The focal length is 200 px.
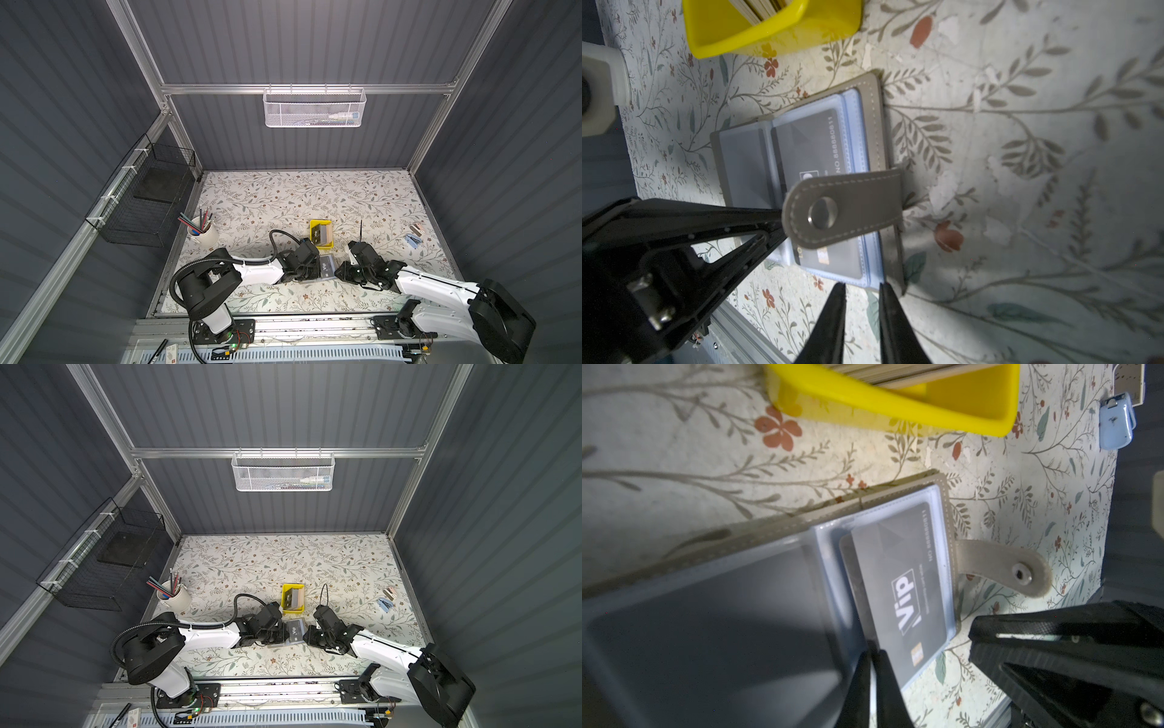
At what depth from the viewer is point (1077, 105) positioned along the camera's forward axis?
0.06 m

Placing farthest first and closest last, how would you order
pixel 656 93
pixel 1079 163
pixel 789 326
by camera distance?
pixel 656 93 > pixel 789 326 > pixel 1079 163

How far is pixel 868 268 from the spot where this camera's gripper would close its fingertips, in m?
0.01

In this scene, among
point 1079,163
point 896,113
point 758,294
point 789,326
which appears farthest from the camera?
point 758,294

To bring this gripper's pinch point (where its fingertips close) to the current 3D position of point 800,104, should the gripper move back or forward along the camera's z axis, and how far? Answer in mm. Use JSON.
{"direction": "forward", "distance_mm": 26}

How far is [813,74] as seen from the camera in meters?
0.12

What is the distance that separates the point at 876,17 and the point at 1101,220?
107 millimetres

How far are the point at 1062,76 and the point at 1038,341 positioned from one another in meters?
0.09

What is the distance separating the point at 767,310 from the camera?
0.20 meters

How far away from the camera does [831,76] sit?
0.361ft

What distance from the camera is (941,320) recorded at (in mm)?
96

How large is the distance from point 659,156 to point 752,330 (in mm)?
294

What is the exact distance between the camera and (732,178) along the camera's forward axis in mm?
161

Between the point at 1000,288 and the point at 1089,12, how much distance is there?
0.287ft

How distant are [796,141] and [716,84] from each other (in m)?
0.13

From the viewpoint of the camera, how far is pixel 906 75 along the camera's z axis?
0.09m

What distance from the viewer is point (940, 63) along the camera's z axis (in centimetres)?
8.0

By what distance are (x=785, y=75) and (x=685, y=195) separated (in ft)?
0.85

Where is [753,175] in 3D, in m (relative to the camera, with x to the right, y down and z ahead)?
(-0.079, -0.001, 0.145)

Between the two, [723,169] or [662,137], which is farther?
[662,137]

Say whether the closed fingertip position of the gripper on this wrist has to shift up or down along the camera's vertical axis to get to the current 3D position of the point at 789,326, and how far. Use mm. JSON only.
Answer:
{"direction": "down", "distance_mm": 71}

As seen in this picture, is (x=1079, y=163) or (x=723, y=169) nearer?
(x=1079, y=163)

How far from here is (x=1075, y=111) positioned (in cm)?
6.1

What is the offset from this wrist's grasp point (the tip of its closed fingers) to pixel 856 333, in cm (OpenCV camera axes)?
(-0.3, 4.4, 3.7)

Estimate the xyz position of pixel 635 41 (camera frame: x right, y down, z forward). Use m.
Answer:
(-0.333, -0.186, 0.297)

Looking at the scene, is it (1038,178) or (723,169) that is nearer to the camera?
(1038,178)

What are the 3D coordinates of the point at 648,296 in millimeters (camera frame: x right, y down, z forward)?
(-104, 54, 99)
